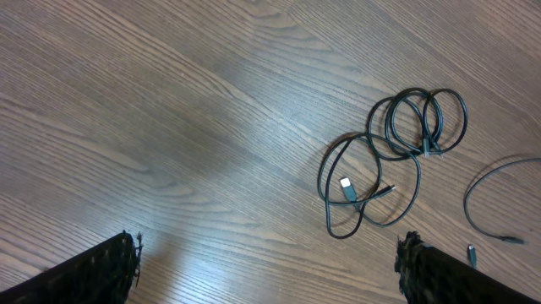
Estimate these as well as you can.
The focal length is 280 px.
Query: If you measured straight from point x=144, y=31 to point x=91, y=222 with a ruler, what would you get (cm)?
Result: 27.7
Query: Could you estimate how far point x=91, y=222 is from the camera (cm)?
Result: 38.9
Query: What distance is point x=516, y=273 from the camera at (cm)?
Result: 51.5
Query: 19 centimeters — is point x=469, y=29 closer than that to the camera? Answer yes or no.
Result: No
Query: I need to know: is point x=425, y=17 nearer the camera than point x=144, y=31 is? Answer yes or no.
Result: No
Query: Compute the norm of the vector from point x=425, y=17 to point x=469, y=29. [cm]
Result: 8.1
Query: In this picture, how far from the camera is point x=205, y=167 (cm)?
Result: 40.2
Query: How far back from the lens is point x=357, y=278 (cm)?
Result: 46.6
